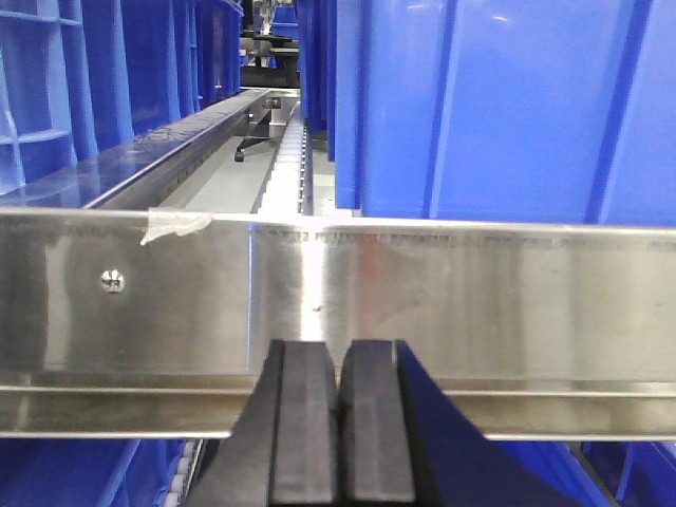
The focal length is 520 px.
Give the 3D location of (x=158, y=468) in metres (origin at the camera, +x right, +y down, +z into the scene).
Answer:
(-0.270, 0.346, 0.809)

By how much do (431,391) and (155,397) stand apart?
16.1cm

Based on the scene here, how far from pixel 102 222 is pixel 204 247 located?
0.038 metres

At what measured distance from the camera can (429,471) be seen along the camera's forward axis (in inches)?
2.84

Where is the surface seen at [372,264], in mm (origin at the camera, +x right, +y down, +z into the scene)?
(14, 10, 212)

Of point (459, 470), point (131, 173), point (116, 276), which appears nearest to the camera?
point (459, 470)

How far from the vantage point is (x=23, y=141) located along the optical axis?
243 millimetres

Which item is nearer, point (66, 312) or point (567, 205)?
point (66, 312)

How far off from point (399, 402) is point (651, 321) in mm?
176

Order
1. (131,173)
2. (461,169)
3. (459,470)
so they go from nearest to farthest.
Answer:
(459,470) → (461,169) → (131,173)

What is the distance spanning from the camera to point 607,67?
0.719 ft

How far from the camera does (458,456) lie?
0.248ft

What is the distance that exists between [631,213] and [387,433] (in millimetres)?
192

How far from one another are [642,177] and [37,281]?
24.7 centimetres

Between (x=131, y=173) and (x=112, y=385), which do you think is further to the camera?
(x=131, y=173)

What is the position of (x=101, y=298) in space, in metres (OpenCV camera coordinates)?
(-0.089, 0.022, 0.202)

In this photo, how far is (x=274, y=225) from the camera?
0.665 ft

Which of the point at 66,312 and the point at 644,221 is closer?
the point at 66,312

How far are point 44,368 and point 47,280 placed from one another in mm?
36

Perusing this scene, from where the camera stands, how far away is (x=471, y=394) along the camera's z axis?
0.226 m

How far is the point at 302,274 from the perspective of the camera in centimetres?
20.9

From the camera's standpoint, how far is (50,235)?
0.198 meters

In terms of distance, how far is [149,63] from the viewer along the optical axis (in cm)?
44.8
